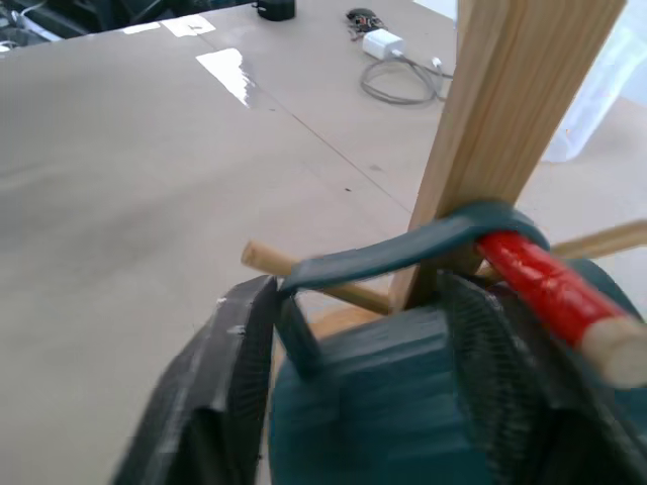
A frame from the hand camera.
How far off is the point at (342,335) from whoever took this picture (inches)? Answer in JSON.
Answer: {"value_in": 4.8}
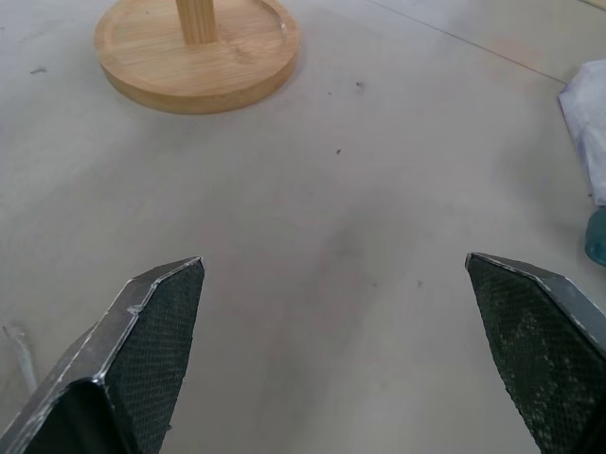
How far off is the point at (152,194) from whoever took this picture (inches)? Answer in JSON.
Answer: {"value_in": 6.9}
